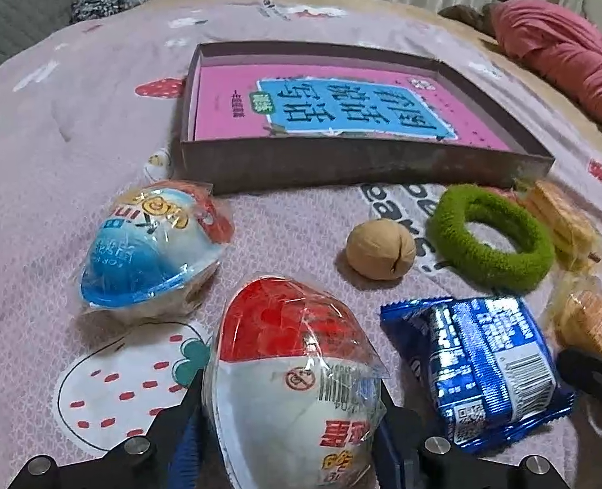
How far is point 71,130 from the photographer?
24.0 cm

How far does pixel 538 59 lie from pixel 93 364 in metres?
1.093

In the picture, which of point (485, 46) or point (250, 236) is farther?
point (485, 46)

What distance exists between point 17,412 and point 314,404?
120 mm

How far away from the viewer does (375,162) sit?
8.68 inches

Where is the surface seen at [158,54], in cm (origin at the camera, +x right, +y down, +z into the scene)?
(-17.8, -25.1, 37.3)

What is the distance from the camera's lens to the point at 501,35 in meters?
0.764

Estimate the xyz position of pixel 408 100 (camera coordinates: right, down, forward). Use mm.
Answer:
(114, -156, 337)

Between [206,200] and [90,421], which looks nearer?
[90,421]

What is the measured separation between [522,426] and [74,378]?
0.176 metres

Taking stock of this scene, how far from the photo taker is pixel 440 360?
115 mm

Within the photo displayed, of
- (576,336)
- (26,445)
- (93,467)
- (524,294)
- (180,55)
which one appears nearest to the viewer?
(93,467)

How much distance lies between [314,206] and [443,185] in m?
0.104

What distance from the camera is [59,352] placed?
0.372 feet

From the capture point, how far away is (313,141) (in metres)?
0.201

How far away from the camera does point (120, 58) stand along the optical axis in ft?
1.204

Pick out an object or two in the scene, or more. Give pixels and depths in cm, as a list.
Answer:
- shallow grey box (353,166): 21.9 cm
- red-and-white toy egg (290,381): 7.7 cm
- walnut (381,249): 15.3 cm
- blue-and-white egg (150,263): 11.3 cm

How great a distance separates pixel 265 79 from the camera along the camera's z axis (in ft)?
1.095
